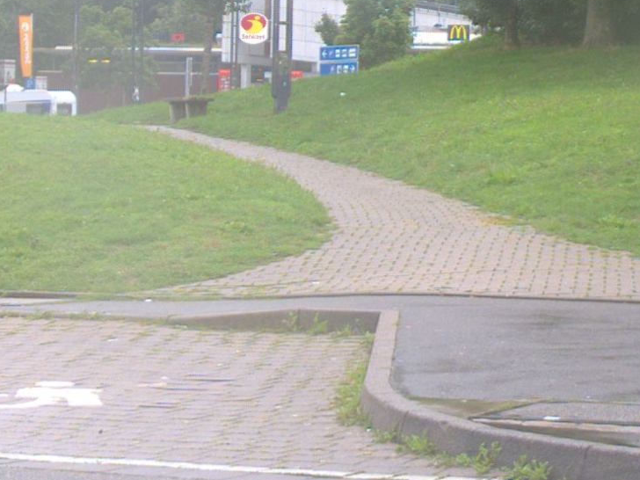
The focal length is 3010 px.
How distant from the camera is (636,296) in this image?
2024 cm

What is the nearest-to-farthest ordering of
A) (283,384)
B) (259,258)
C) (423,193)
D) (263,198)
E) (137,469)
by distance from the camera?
(137,469) → (283,384) → (259,258) → (263,198) → (423,193)

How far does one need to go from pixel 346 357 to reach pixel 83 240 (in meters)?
7.64

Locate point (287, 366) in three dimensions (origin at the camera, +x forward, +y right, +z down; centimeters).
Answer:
(1743, -19, 72)

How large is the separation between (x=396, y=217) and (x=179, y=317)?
290 inches

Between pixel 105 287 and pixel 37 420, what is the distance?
777 cm

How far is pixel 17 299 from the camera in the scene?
73.4 feet

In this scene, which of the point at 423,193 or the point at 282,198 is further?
the point at 423,193

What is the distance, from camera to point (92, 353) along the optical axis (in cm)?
1818

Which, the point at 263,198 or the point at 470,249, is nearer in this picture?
the point at 470,249

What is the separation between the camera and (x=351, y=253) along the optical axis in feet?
79.3

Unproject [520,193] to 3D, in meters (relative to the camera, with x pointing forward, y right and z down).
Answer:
(29.37, 1.95, -0.45)

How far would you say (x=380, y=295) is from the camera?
21.0 m

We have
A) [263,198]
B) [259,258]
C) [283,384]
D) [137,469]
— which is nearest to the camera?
[137,469]

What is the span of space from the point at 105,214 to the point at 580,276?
17.8ft

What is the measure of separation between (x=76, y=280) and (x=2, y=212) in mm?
906

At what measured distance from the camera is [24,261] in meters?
24.3

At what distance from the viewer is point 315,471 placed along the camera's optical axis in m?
12.8

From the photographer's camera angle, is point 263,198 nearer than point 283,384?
No

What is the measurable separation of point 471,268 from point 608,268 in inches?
41.4

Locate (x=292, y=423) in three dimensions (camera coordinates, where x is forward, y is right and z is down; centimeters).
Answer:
(1451, -14, 87)

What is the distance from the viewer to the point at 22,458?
1342 cm

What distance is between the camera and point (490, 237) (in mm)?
25179
